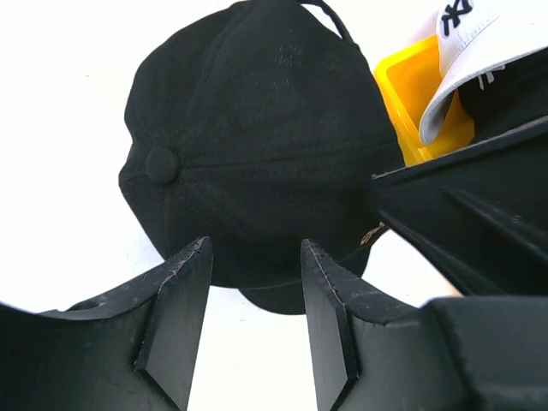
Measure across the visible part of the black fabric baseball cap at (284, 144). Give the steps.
Physical size ≈ 13.8 cm
Opposite edges: (145, 230), (378, 87)
Size in pixels = sqrt((378 - 145)^2 + (230 - 87)^2) = 273 px
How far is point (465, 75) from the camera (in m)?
0.243
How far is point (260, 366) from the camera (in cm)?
37.4
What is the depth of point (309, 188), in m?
0.159
